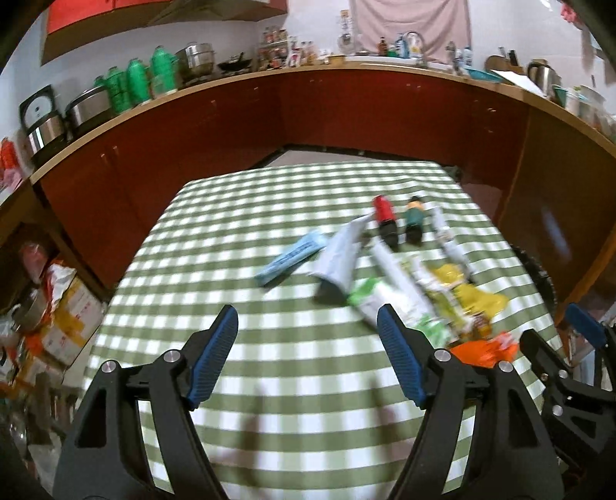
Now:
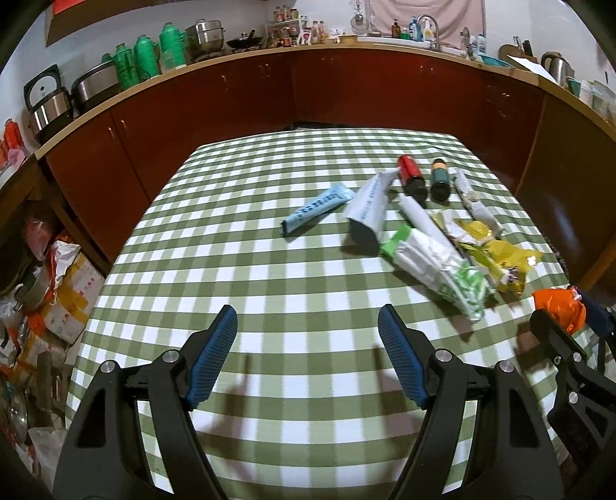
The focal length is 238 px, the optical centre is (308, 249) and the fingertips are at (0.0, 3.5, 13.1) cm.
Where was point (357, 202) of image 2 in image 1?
[325, 257]
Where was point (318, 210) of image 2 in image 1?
[292, 261]
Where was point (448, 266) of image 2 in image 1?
[409, 319]
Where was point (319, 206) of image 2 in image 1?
[294, 256]
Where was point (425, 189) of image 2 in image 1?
[397, 233]
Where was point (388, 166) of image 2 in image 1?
[365, 206]
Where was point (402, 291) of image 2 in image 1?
[365, 340]
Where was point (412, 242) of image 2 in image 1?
[377, 296]
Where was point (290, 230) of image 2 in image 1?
[266, 282]
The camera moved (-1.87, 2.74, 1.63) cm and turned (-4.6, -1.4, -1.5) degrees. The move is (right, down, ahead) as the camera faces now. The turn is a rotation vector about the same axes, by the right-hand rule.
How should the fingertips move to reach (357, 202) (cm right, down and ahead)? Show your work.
Match in image 1: (325, 257)
Lens distortion: small
With the camera's turn undone = (325, 257) rotated by (4.6, 1.4, 1.5) degrees = (331, 238)
Disparity in y = 238 - 202 = 36 px
Pixels from centre = 238 - 249 = -11 px
Depth = (focal length * move down - pixels from centre * move ahead) / disparity = (238 * 2.74 - (-11) * 1.63) / 36 = (652.12 - (-17.93)) / 36 = 670.05 / 36 = 18.6 cm
Right of the camera: about 4.0 cm
Down from the camera: about -3.7 cm
Offset = (right, down, depth) - fingertips = (4.0, -3.7, 18.6) - (0.0, 3.5, 13.1) = (4.0, -7.2, 5.5) cm
Is that point where the fingertips would close? no
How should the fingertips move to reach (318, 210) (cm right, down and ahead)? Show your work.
Match in image 1: (292, 261)
Lens distortion: small
With the camera's turn undone = (292, 261) rotated by (4.6, 1.4, 1.5) degrees = (298, 242)
Disparity in y = 242 - 210 = 32 px
Pixels from centre = 242 - 249 = -7 px
Depth = (focal length * move down - pixels from centre * move ahead) / disparity = (238 * 2.74 - (-7) * 1.63) / 32 = (652.12 - (-11.41)) / 32 = 663.53 / 32 = 20.7 cm
Right of the camera = (x - centre x) * depth / focal length = (318 - 308) * 20.7 / 238 = 0.9 cm
Down from the camera = (y - centre y) * depth / focal length = (210 - 249) * 20.7 / 238 = -3.4 cm
Offset = (right, down, depth) - fingertips = (0.9, -3.4, 20.7) - (0.0, 3.5, 13.1) = (0.9, -6.9, 7.6) cm
Is that point where the fingertips would close? no
